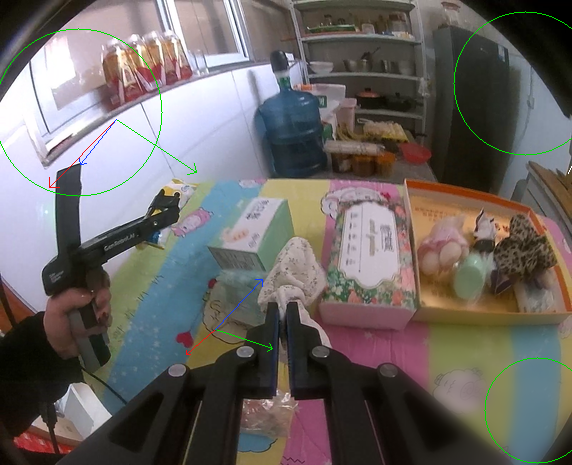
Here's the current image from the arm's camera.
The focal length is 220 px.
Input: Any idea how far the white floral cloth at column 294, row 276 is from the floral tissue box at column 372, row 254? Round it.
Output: Taking depth into account, the white floral cloth at column 294, row 276 and the floral tissue box at column 372, row 254 are 9 centimetres apart.
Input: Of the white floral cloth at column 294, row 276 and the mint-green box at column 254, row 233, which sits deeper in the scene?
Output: Out of the white floral cloth at column 294, row 276 and the mint-green box at column 254, row 233, the one further from the camera is the mint-green box.
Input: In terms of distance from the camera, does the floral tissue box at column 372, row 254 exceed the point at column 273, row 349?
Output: yes
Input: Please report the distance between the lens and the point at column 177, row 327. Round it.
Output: Seen from the camera, the point at column 177, row 327 lies at a depth of 25 centimetres.
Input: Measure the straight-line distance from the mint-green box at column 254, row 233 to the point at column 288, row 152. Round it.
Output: The Euclidean distance from the mint-green box at column 254, row 233 to the point at column 288, row 152 measures 82 centimetres.
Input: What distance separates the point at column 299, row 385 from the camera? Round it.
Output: The range from the camera to the point at column 299, row 385 is 7 centimetres.
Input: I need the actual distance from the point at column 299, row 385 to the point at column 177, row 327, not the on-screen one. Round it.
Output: The actual distance between the point at column 299, row 385 and the point at column 177, row 327 is close to 24 centimetres.
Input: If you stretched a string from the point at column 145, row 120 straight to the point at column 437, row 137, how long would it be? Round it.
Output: In the real scene, the point at column 145, row 120 and the point at column 437, row 137 are separated by 217 centimetres, point to point.
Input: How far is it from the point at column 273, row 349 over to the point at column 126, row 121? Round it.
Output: The point at column 273, row 349 and the point at column 126, row 121 sit about 51 centimetres from each other.
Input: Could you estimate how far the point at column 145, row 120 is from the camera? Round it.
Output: The point at column 145, row 120 appears at a camera distance of 36 centimetres.
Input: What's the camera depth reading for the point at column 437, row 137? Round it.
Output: From where the picture was taken, the point at column 437, row 137 is about 145 centimetres away.
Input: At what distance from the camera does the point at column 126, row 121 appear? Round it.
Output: The image puts the point at column 126, row 121 at a depth of 32 centimetres.
